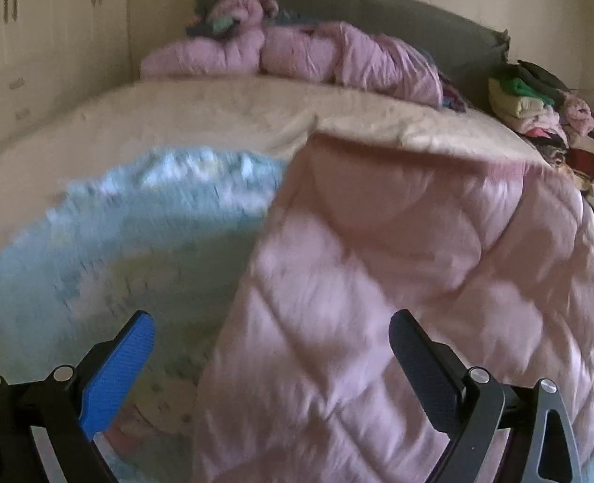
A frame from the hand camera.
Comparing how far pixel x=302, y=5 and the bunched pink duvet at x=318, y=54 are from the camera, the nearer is the bunched pink duvet at x=318, y=54.
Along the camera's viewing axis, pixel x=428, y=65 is 0.926 m out.
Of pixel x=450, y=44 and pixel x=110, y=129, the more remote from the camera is pixel x=450, y=44.
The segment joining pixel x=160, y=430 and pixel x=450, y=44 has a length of 2.077 m.
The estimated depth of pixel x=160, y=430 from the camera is 0.150 m.
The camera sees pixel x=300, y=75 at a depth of 1.068 m.
